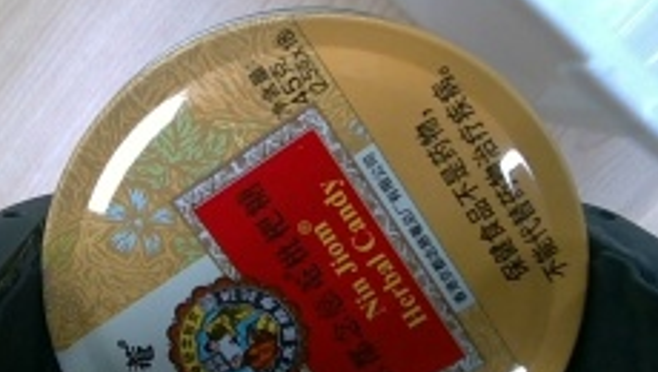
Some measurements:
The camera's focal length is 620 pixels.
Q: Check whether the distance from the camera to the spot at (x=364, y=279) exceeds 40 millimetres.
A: yes
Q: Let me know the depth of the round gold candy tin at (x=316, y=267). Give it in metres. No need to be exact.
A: about 0.07 metres
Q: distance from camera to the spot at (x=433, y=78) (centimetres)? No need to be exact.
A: about 7 centimetres
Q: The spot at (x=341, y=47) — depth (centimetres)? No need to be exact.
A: about 7 centimetres
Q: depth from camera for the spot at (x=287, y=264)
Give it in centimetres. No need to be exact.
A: about 7 centimetres
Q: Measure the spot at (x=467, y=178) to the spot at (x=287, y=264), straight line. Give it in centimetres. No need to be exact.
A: about 2 centimetres
